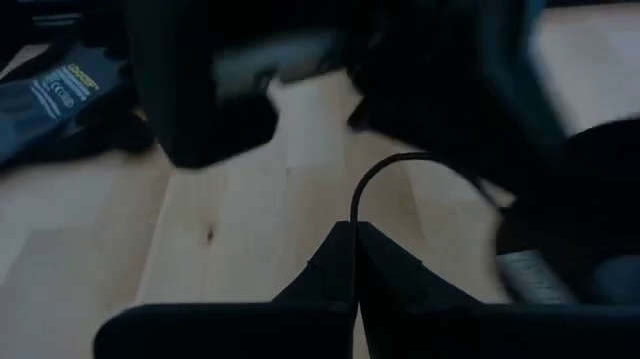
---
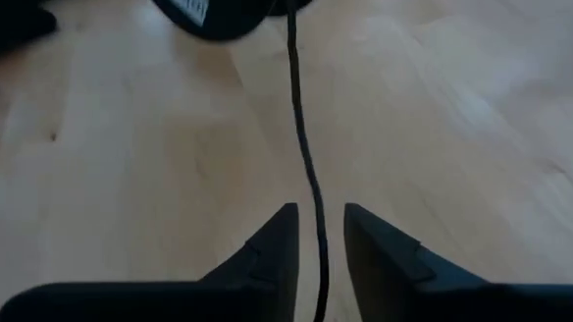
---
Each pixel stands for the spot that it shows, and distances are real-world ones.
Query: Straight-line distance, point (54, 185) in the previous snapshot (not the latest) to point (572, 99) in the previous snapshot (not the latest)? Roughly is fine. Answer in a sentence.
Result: The distance of point (54, 185) in the previous snapshot (not the latest) from point (572, 99) in the previous snapshot (not the latest) is about 40 cm.
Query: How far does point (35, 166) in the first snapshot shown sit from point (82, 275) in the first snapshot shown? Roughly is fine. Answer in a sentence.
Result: The vector from point (82, 275) in the first snapshot shown to point (35, 166) in the first snapshot shown has a length of 11 cm.
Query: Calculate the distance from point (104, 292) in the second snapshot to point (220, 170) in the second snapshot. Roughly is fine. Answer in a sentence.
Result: As the crow flies, point (104, 292) in the second snapshot to point (220, 170) in the second snapshot is 15 cm.
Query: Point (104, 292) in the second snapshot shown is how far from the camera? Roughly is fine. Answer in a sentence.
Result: The distance from the camera to point (104, 292) in the second snapshot shown is 3 cm.
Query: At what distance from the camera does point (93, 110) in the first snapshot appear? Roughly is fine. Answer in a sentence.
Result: Looking through the camera, point (93, 110) in the first snapshot is about 25 cm away.
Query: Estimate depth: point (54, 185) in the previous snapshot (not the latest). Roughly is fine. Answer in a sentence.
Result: Point (54, 185) in the previous snapshot (not the latest) is at a depth of 23 cm.
